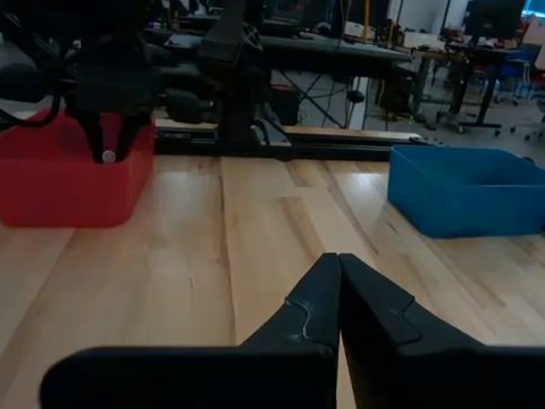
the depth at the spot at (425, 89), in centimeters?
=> 480.1 cm
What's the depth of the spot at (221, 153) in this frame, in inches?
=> 21.9 in
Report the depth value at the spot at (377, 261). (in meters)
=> 0.345 m
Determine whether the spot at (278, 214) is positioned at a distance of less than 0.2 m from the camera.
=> No
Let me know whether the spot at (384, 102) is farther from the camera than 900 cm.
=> No
